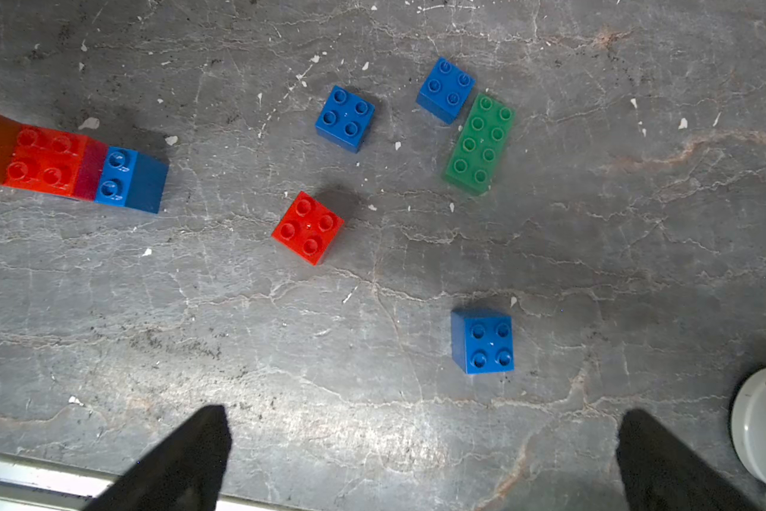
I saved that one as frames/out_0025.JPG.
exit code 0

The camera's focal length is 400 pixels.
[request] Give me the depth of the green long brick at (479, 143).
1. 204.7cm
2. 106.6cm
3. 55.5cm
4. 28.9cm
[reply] 4. 28.9cm
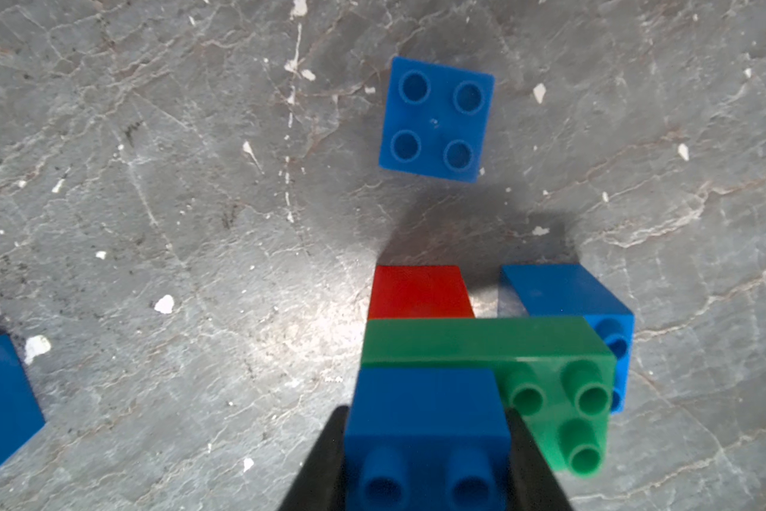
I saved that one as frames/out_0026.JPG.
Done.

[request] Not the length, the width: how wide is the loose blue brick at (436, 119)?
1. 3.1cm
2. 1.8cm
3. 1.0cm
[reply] 1. 3.1cm
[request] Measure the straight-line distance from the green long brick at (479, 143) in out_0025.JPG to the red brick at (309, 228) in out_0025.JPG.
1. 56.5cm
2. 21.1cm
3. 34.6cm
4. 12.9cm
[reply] 4. 12.9cm
